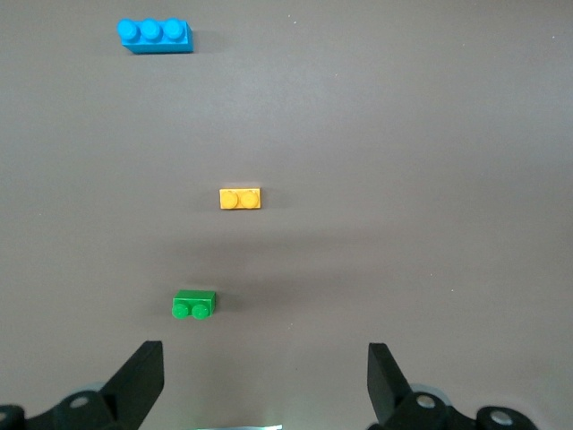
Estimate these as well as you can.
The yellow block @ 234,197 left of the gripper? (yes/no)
yes
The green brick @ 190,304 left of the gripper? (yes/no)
yes
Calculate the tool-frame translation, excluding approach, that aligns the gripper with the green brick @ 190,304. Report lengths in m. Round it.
0.15 metres left, then 0.11 metres down
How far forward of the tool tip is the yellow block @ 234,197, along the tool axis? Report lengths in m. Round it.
about 0.38 metres
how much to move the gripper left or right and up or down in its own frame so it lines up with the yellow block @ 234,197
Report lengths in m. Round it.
0.08 metres left, then 0.06 metres up
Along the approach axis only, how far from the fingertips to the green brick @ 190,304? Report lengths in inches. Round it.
about 16 inches
